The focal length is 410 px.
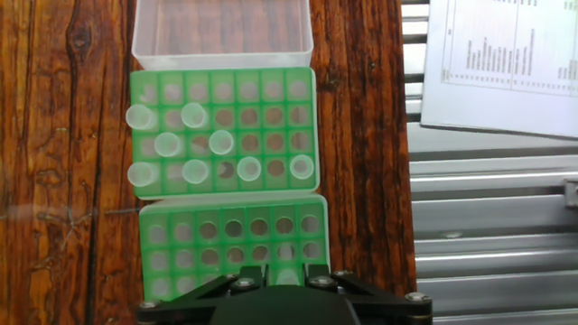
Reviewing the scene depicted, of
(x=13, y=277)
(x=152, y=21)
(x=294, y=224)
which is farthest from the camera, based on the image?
(x=13, y=277)

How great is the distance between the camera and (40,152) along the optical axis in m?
0.395

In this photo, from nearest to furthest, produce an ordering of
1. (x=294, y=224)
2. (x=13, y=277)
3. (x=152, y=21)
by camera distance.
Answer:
(x=294, y=224)
(x=152, y=21)
(x=13, y=277)

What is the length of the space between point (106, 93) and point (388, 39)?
282mm

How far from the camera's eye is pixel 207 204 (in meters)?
0.266

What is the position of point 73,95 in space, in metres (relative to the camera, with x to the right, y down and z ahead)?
(-0.212, -0.061, 0.397)

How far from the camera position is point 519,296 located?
410 millimetres

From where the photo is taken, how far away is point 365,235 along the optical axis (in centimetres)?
40.3

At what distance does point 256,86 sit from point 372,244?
214mm

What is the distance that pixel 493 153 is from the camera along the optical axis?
0.411 m

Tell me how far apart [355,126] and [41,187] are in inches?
12.22

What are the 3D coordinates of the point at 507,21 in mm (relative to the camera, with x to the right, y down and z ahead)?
(216, -138, 411)

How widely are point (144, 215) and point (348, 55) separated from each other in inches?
9.85

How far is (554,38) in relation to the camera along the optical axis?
1.354 ft

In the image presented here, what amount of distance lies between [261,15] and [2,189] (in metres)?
0.301

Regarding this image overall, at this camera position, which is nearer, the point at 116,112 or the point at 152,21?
the point at 152,21

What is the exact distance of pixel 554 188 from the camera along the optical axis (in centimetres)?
41.3

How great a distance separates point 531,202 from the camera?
1.351ft

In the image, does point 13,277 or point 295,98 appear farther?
point 13,277

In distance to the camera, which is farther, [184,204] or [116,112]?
[116,112]

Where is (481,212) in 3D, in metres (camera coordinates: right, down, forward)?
(0.190, 0.054, 0.410)

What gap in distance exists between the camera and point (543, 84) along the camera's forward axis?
1.350 ft

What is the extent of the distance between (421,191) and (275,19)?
22.4cm
